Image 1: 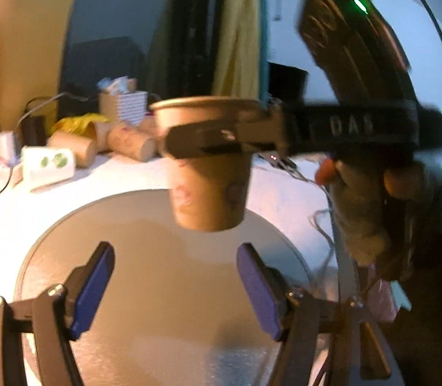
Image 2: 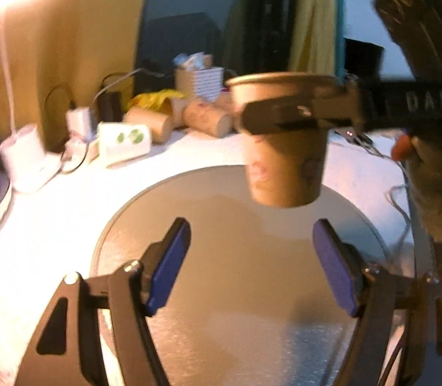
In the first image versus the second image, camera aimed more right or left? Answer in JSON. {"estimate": "right"}
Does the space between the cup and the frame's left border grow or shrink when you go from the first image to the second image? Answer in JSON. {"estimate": "grow"}
